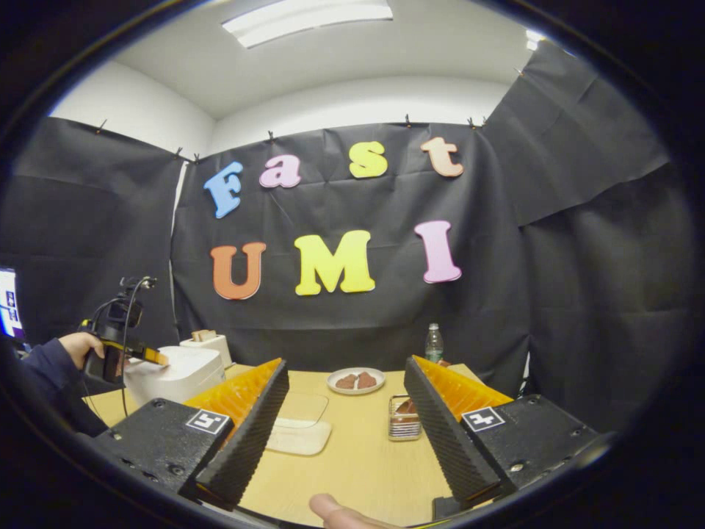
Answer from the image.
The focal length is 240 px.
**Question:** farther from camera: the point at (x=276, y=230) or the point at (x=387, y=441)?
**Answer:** The point at (x=276, y=230).

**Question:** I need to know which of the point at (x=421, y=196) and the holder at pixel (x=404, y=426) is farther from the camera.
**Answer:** The point at (x=421, y=196).

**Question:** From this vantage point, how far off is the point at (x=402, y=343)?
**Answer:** 94.8 cm.

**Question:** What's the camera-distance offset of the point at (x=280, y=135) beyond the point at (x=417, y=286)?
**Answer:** 26.4 cm.

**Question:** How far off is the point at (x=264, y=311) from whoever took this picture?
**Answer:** 100.9 cm.

